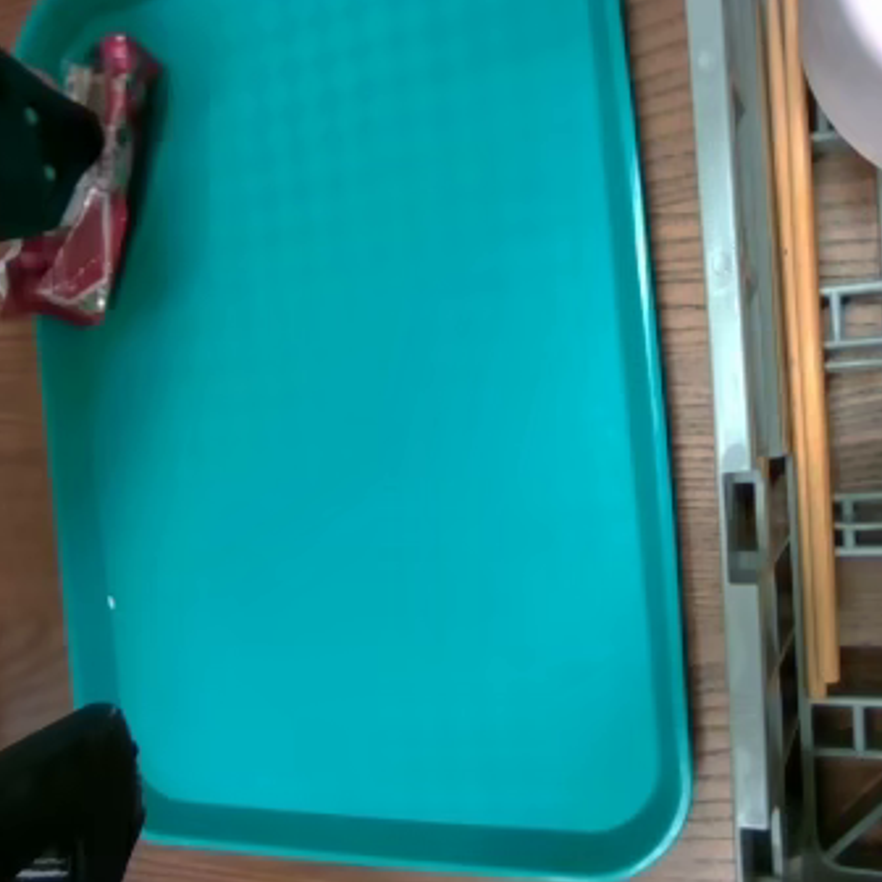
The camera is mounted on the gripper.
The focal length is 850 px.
- How far to go forward till I'm level with the red-and-white wrapper at 53,279?
a) 216 millimeters
b) 318 millimeters
c) 469 millimeters
- b
- What's the lateral misalignment of the red-and-white wrapper at 53,279 relative to the jaws?
a) right 229 millimeters
b) left 229 millimeters
- b
